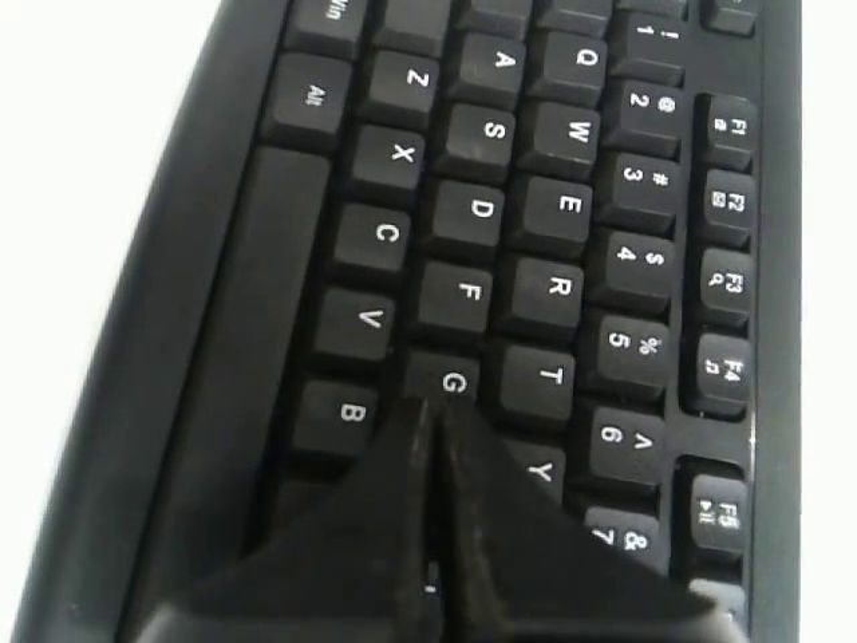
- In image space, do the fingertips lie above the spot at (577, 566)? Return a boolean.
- True.
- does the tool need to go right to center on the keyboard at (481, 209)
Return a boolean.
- true
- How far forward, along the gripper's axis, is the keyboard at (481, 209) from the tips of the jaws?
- About 3.7 cm along the axis.
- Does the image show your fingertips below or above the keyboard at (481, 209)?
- In the image, the fingertips are below the keyboard at (481, 209).
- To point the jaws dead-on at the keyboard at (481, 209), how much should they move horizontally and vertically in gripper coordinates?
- Shift 1.0 cm right and 4.1 cm up.
